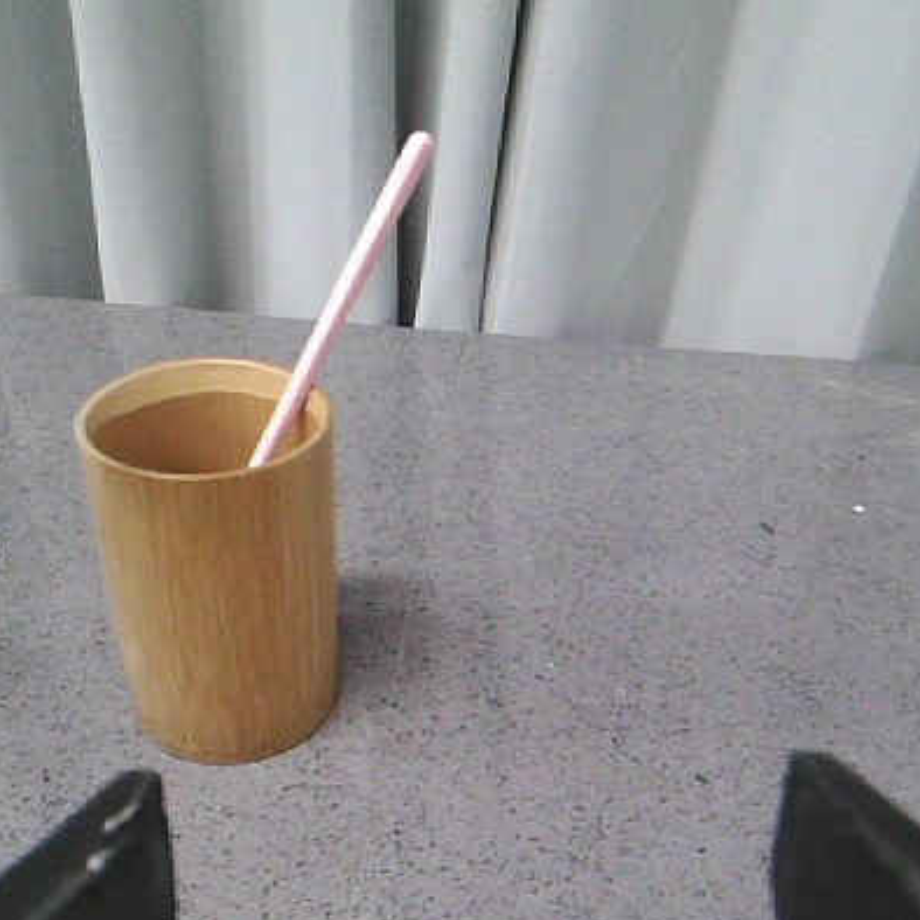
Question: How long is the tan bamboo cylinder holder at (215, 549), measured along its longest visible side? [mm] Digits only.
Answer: 146

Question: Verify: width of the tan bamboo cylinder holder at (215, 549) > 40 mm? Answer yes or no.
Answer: yes

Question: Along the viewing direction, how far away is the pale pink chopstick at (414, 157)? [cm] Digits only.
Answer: 37.7

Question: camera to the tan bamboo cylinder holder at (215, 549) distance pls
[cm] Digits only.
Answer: 36.4

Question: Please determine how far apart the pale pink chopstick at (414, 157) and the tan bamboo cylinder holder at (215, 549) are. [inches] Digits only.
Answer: 5.6

